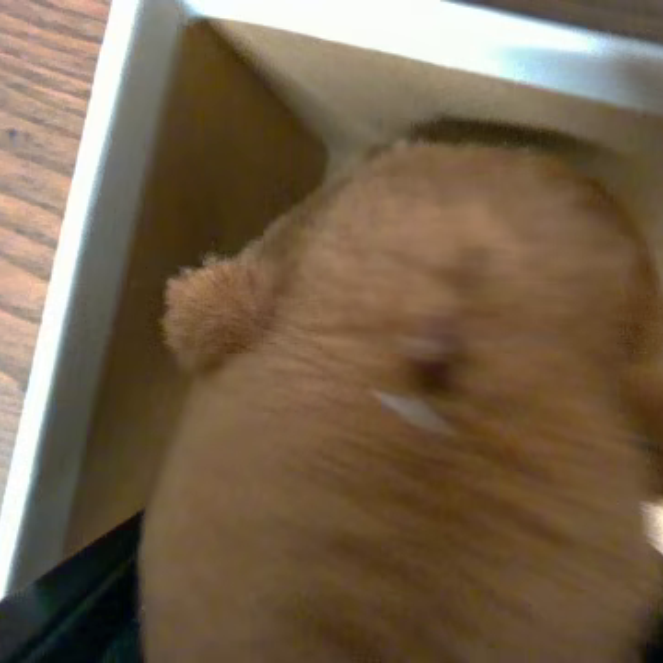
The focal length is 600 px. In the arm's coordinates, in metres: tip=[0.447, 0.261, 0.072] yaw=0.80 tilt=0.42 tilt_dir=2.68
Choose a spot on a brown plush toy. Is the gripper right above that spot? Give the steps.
Brown plush toy: pixel (444, 420)
Going straight down, the gripper lands at: (412, 443)
Offset right in the picture: about 0.012 m
Offset up in the picture: about 0.027 m
Picture right, in the arm's axes = (cos(yaw), sin(yaw)) = (cos(0.80), sin(0.80)) = (0.697, 0.717)
Picture up, in the arm's axes = (-sin(yaw), cos(yaw)) = (-0.717, 0.697)
Move = offset right * picture right + offset up * picture up = 0.012 * (0.697, 0.717) + 0.027 * (-0.717, 0.697) = (-0.011, 0.027) m
Target = tip + move = (0.447, 0.261) + (-0.011, 0.027) = (0.436, 0.288) m
Length of the move = sqrt((-0.011)^2 + 0.027^2) = 0.029 m
Lined up (within 0.02 m)? 0.029 >= 0.02, so no
